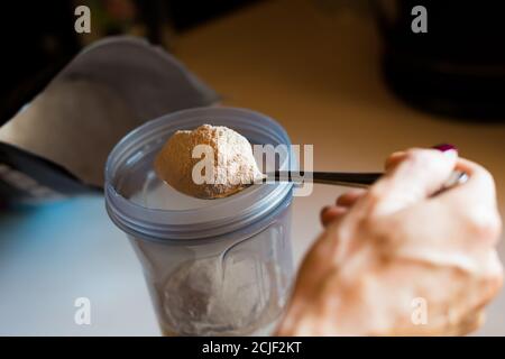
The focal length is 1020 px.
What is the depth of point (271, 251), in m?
0.575
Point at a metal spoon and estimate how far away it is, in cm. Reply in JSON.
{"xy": [346, 177], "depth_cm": 49.6}
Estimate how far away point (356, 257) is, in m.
0.431
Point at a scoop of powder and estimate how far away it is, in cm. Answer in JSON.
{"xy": [210, 157], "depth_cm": 51.2}
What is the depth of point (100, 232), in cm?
67.9
